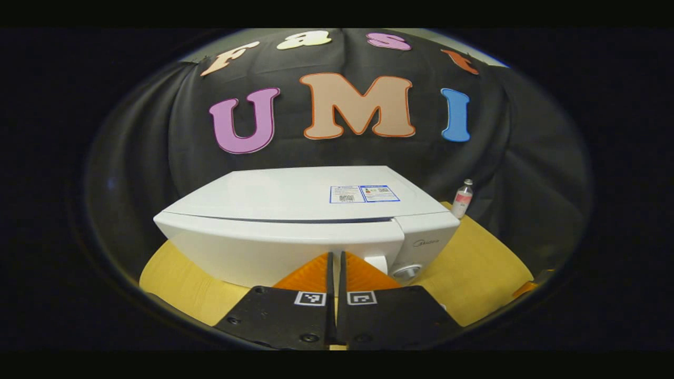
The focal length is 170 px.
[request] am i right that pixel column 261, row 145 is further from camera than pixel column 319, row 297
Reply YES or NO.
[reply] YES
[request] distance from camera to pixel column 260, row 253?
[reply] 14.6 cm
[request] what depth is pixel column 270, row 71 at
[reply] 40.6 cm
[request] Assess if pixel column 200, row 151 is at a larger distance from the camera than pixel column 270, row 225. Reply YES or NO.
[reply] YES
